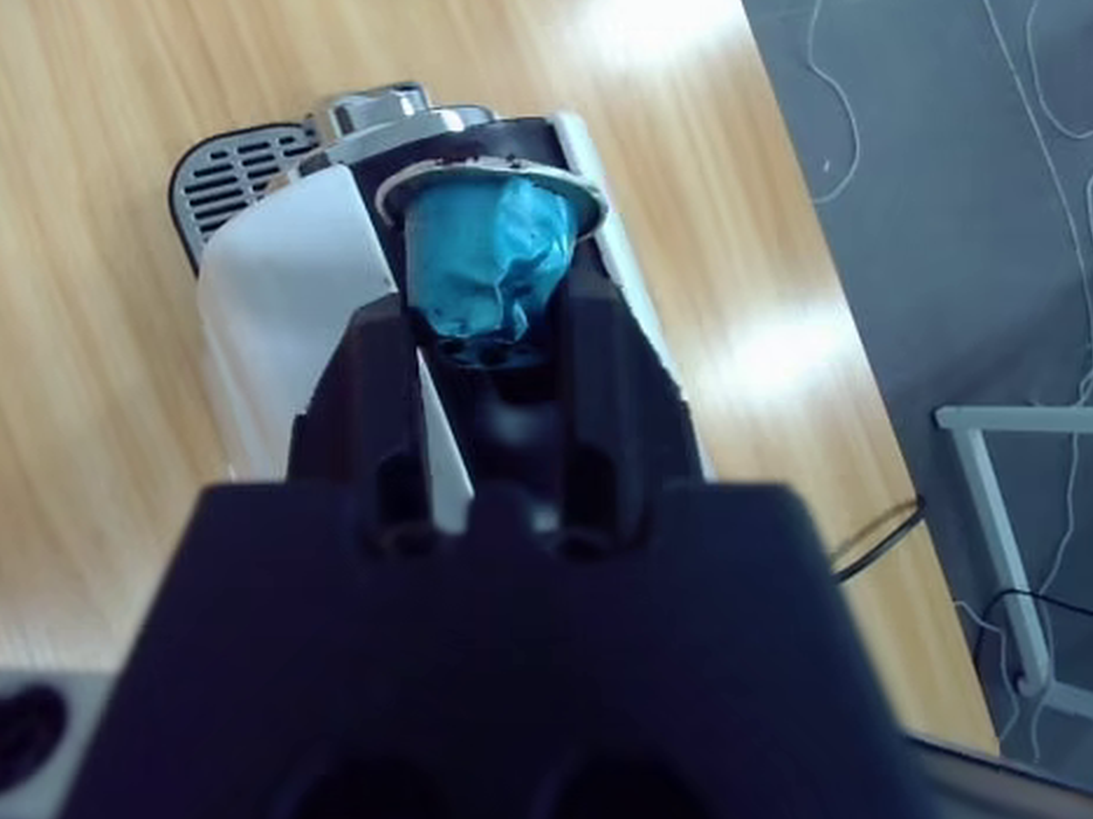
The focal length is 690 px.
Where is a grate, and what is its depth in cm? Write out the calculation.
Location: (228, 169)
Opposite edges: (175, 228), (277, 124)
Apparent span = √((277 − 175)² + (228 − 124)²) = 146 px
True span ≈ 6.5 cm
Depth = focal length × true span ÷ apparent span = 690 × 6.5 ÷ 146 = 30.7 cm
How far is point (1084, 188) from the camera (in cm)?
210.5
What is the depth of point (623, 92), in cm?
43.9
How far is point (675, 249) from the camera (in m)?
0.441
